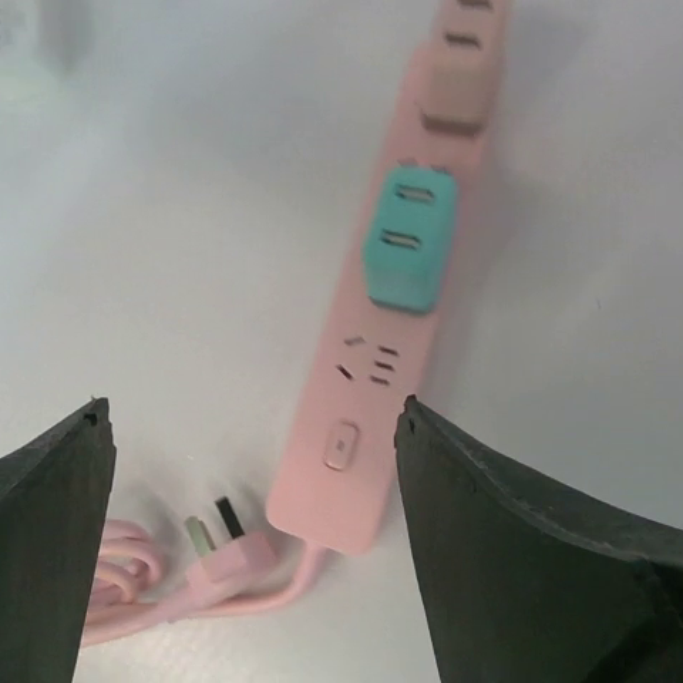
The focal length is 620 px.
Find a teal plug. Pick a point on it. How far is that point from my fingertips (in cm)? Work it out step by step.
Where the fingertips would meet: at (256, 411), depth: about 14.9 cm
Teal plug: at (406, 248), depth: about 20.9 cm
Ahead = object depth - fingertip depth = 20.9 - 14.9 = 6.0 cm
Right of the fingertips: about 5.0 cm
Down from the fingertips: about -4.9 cm
Total distance = sqrt(ahead^2 + right^2 + down^2) = sqrt(6.0^2 + 5.0^2 + (-4.9)^2) = 9.2 cm
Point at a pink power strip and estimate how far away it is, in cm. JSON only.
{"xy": [326, 501], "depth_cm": 23.7}
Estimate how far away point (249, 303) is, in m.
0.302
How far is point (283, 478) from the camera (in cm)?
24.4
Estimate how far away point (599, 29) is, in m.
0.292
